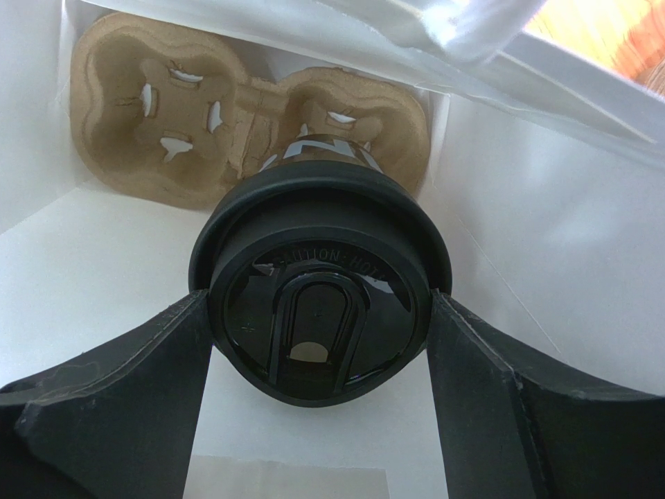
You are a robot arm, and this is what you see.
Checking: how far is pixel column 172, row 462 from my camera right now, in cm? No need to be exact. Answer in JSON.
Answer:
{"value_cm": 10}
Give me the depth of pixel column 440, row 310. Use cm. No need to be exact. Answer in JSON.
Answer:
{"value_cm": 12}
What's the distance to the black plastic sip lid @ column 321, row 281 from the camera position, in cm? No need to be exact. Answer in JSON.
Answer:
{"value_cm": 14}
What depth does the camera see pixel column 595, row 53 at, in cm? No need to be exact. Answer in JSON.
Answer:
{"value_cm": 30}
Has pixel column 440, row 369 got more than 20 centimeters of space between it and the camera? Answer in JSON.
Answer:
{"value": false}
